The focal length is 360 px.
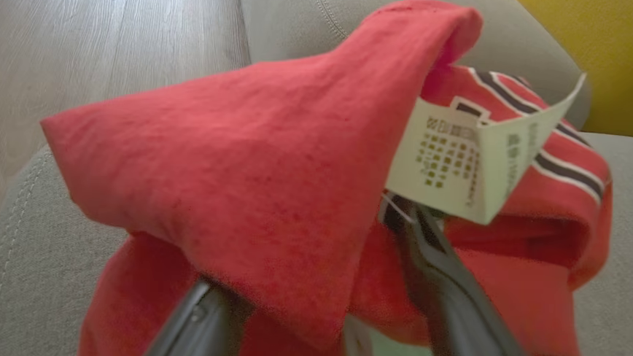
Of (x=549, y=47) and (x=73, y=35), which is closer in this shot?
(x=549, y=47)

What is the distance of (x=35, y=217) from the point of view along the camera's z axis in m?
0.210

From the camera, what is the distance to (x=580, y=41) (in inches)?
25.03

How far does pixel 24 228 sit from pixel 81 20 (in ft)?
2.598

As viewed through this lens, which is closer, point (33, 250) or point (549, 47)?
point (33, 250)

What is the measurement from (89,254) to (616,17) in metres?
0.817

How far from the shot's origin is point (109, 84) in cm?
71.6

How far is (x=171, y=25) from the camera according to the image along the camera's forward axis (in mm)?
881

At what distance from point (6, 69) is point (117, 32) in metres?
0.230

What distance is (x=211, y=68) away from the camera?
833 mm

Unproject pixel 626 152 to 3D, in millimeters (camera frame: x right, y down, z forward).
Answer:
(381, -30, 425)

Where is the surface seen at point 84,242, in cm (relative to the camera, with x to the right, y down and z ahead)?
(-12.1, 3.3, 19.7)

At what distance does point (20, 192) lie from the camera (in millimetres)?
225

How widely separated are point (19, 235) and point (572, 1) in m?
0.877

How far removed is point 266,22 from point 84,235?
1.610 feet

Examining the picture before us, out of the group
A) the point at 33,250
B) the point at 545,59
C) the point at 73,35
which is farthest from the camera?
the point at 73,35

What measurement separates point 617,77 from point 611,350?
563 millimetres

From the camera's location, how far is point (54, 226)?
8.05 inches

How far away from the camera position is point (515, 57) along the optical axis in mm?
523

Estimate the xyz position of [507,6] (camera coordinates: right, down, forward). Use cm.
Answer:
(36.4, -32.4, 64.7)

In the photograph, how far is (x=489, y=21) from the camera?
55.9cm

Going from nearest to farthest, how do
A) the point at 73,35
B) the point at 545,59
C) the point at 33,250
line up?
the point at 33,250 < the point at 545,59 < the point at 73,35

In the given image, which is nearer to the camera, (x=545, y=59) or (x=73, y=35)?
(x=545, y=59)
